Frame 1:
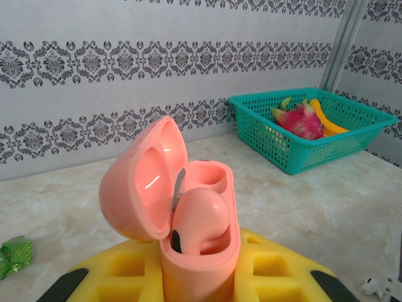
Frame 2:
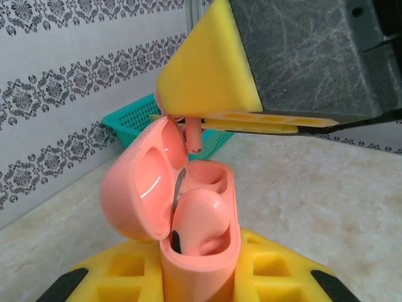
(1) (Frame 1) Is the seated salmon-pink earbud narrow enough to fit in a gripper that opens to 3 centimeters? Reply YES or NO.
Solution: YES
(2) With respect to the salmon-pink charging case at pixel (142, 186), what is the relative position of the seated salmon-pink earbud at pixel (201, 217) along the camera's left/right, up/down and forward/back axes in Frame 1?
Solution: 1.5 centimeters to the right, then 0.7 centimeters down, then 0.4 centimeters back
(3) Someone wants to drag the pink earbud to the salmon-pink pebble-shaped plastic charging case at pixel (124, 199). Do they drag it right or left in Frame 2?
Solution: left
